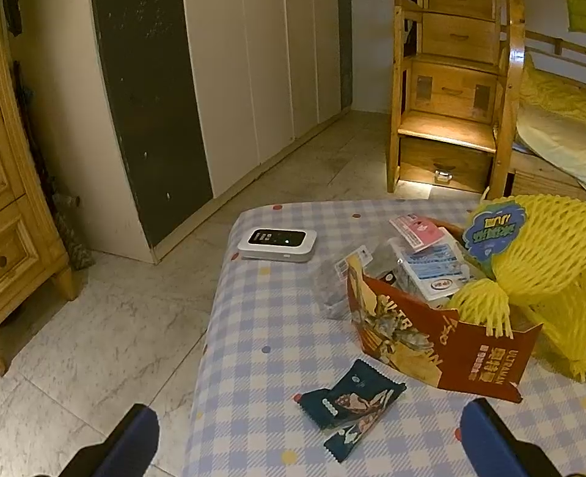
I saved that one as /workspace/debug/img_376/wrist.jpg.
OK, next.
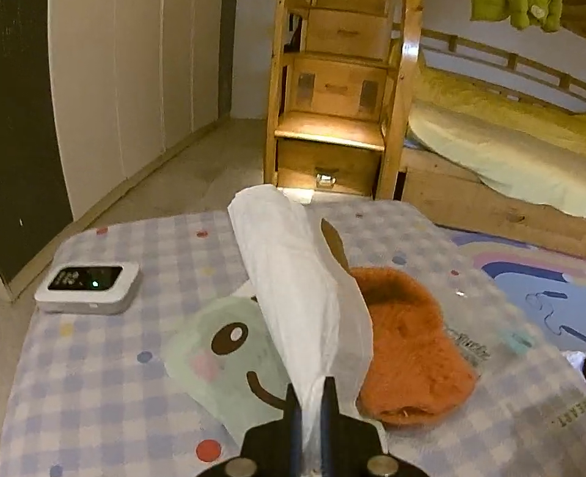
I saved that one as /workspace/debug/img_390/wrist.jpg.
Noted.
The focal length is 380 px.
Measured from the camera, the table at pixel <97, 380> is 22.1 cm away.
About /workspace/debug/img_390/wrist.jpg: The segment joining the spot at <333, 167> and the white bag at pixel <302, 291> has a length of 142.9 cm.
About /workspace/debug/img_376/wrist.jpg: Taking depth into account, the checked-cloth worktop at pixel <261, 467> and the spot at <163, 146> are 112.7 cm apart.
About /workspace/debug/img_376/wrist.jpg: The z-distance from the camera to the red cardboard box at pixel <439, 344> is 27.1 cm.
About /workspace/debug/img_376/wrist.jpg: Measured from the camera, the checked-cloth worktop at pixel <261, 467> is 24.2 cm away.
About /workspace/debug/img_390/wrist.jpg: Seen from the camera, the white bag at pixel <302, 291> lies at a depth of 12.8 cm.
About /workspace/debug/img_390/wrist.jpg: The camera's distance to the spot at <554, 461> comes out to 17.2 cm.
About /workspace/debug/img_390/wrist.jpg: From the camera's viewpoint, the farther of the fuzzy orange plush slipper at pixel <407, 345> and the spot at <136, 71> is the spot at <136, 71>.
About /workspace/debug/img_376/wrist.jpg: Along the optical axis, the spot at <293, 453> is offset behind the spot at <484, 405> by 16.3 cm.
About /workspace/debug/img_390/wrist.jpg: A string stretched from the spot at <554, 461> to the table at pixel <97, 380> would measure 32.1 cm.
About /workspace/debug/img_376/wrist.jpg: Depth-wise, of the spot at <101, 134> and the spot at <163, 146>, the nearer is the spot at <101, 134>.
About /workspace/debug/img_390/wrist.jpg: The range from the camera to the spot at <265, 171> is 145.7 cm.
